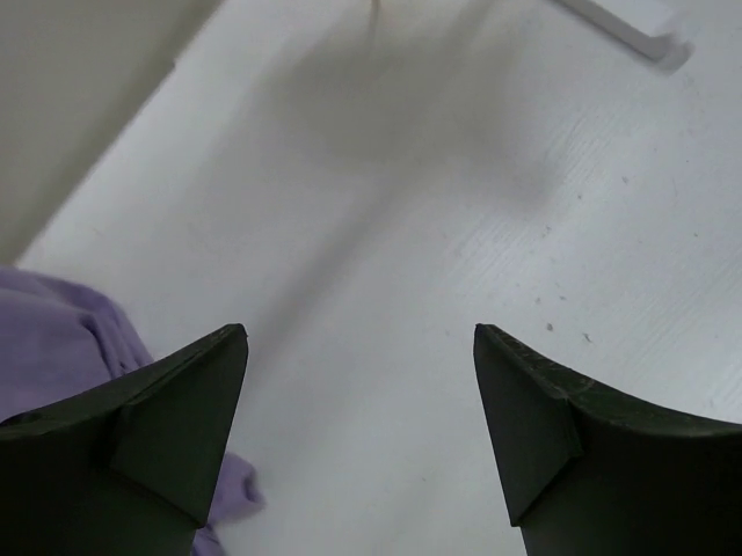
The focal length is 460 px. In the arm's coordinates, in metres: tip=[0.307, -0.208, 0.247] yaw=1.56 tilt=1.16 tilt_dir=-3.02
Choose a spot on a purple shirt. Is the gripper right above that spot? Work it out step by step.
Purple shirt: at (58, 336)
Where the gripper would land: (455, 373)
Gap right in the picture ≈ -0.289 m
Gap up in the picture ≈ 0.030 m
Picture right, in the arm's axes = (cos(yaw), sin(yaw)) = (cos(1.56), sin(1.56)) = (0.011, 1.000)
Picture up, in the arm's axes = (-sin(yaw), cos(yaw)) = (-1.000, 0.011)
Move = gap right · picture right + gap up · picture up = -0.289 · (0.011, 1.000) + 0.030 · (-1.000, 0.011) = (-0.033, -0.289) m
New position = tip + move = (0.307, -0.208) + (-0.033, -0.289) = (0.274, -0.497) m
Length of the move = √((-0.033)² + (-0.289)²) = 0.291 m
Lined up (within 0.02 m)? 0.291 ≥ 0.02, so no
